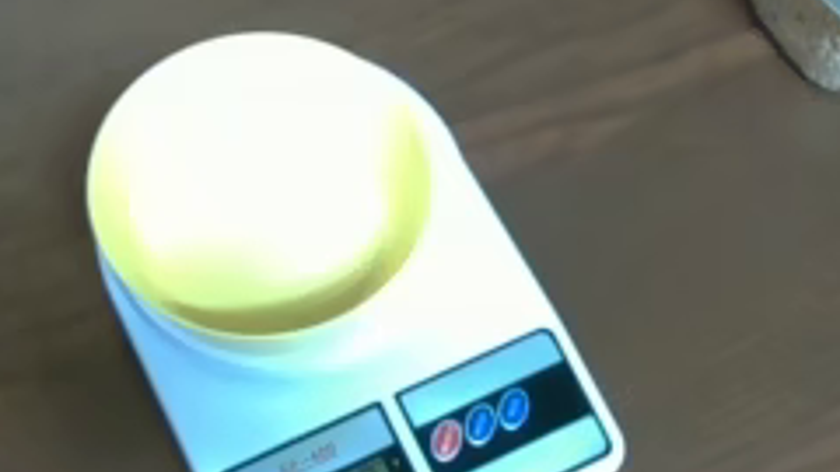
What does the pale yellow bowl located at (264,152) measure across?
A: 0.12 metres
B: 0.78 metres
C: 0.41 metres
D: 0.22 metres
Answer:
A: 0.12 metres
how far between the white scale located at (397,438) and the pale yellow bowl located at (264,152)
A: 0.06 metres
B: 0.12 metres
Answer:
B: 0.12 metres
